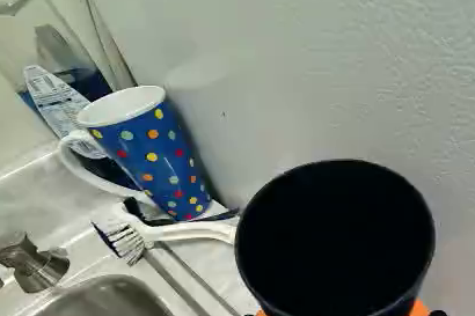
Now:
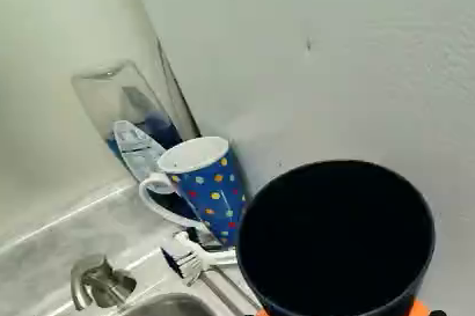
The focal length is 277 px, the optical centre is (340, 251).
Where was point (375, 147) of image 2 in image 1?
[323, 66]
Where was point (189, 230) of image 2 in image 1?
[127, 201]
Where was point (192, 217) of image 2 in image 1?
[130, 185]
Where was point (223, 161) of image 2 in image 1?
[157, 113]
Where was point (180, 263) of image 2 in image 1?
[113, 239]
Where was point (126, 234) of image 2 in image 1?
[59, 209]
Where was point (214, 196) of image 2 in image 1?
[151, 157]
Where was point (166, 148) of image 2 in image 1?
[90, 100]
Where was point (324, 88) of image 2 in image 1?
out of view
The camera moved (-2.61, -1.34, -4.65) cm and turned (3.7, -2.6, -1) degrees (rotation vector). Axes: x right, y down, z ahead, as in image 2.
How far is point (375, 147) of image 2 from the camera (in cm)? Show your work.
Match in image 1: (323, 66)
Lens distortion: small
Corrected for the turn = (323, 66) rotated by (-3.7, 2.6, 1) degrees = (339, 91)
Parallax in y = 91 - 147 = -56 px
Pixels from centre = 91 - 251 = -160 px
Depth = (focal length · move down - pixels from centre · move ahead) / parallax = (277 · (-1.34) - (-160) · (-4.65)) / (-56) = (-371.18 - 744) / (-56) = -1115.18 / (-56) = 19.9 cm
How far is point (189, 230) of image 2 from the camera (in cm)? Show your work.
Match in image 1: (127, 201)
Lens distortion: small
Corrected for the turn = (127, 201) rotated by (-3.7, 2.6, 1) degrees = (149, 217)
Parallax in x = 149 - 189 = -40 px
Pixels from centre = 149 - 340 = -191 px
Depth = (focal length · move right - pixels from centre · move ahead) / parallax = (277 · (-2.61) - (-191) · (-4.65)) / (-40) = (-722.97 - 888.15) / (-40) = -1611.12 / (-40) = 40.3 cm
